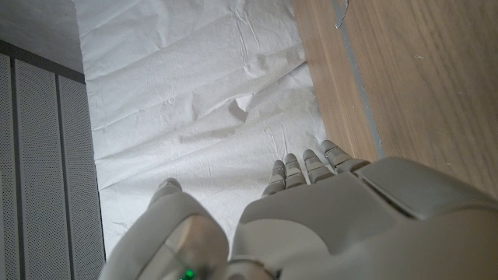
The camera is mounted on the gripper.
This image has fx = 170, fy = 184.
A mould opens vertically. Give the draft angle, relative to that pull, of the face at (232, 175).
approximately 5 degrees
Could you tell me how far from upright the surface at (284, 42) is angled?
approximately 1 degree
